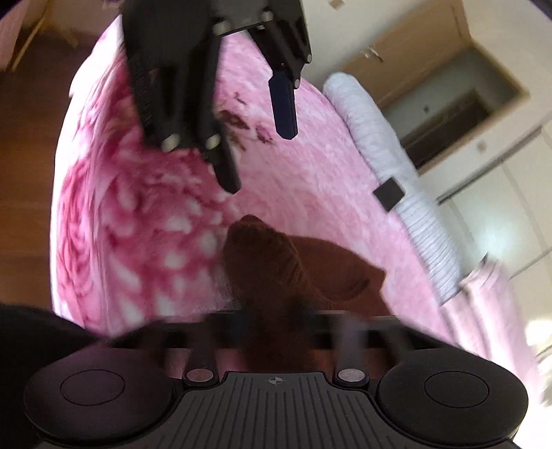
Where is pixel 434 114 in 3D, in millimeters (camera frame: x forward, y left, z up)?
(2361, -1971, 1537)

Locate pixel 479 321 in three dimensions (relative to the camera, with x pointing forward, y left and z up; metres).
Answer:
(0.612, -0.687, -0.257)

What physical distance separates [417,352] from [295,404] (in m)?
0.040

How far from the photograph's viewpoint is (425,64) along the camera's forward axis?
1.620m

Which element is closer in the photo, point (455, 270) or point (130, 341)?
point (130, 341)

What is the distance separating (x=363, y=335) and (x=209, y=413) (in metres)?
0.056

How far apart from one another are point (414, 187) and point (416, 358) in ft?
3.096

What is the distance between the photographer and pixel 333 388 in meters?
0.053

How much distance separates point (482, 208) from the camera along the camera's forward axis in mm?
1649

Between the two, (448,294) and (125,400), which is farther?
(448,294)

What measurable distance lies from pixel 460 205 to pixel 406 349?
2382 millimetres

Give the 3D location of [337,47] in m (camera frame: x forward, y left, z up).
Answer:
(1.644, -0.561, 1.612)

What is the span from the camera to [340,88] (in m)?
0.884

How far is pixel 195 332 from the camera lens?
0.081 metres

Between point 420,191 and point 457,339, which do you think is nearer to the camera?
point 457,339

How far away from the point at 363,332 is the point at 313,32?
2.118 meters

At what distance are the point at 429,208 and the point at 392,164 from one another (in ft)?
0.691

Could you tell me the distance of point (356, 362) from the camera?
6.2cm

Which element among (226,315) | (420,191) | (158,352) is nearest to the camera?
(158,352)

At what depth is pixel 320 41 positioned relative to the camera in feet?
5.064

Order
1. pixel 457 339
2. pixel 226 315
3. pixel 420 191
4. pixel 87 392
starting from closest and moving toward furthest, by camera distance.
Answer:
pixel 87 392, pixel 226 315, pixel 457 339, pixel 420 191

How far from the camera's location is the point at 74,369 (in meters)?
0.049

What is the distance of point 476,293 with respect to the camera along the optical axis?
642 millimetres
